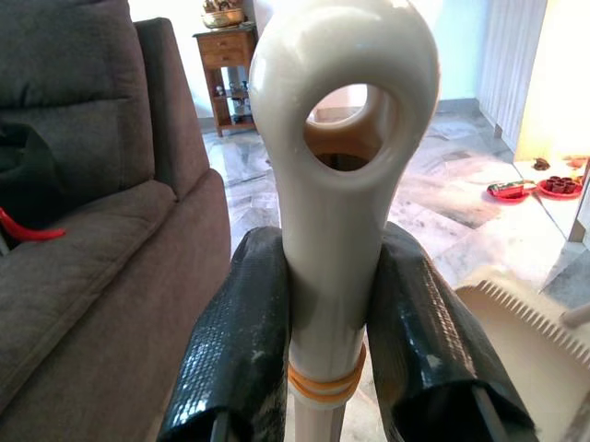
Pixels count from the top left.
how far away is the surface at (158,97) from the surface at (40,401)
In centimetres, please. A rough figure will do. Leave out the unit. 63
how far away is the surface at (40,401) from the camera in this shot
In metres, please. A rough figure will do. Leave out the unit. 0.48
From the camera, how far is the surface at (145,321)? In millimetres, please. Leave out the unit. 710
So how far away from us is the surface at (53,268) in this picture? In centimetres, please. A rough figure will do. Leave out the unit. 56
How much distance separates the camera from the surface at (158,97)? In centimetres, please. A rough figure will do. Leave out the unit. 85
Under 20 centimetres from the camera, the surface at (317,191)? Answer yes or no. Yes.
